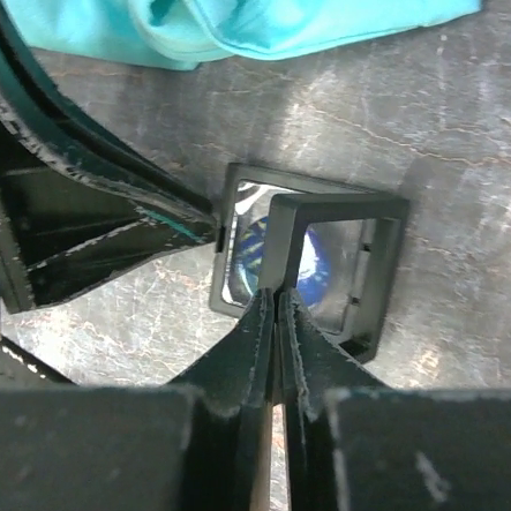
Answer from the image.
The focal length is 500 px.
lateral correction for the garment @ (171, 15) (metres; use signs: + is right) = -0.038
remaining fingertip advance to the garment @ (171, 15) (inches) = 3.6
